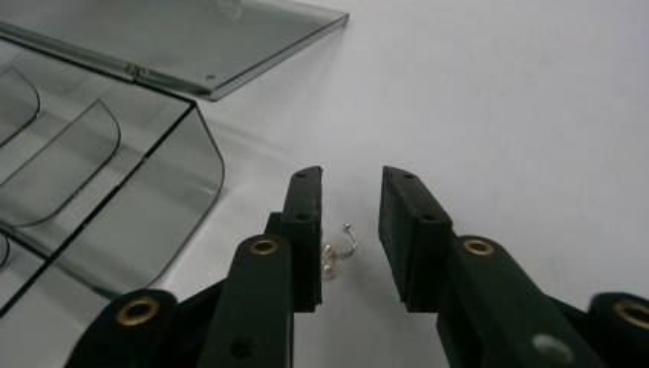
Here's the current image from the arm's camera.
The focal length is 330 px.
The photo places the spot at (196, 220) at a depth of 13.5 centimetres.
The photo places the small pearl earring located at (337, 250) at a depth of 12.5 centimetres.
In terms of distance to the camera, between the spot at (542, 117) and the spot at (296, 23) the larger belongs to the spot at (296, 23).
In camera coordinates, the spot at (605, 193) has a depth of 13.1 centimetres.
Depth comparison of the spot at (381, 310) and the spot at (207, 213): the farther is the spot at (207, 213).
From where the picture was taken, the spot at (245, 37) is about 19.7 centimetres away.
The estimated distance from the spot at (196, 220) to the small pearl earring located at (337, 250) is 5.8 centimetres.
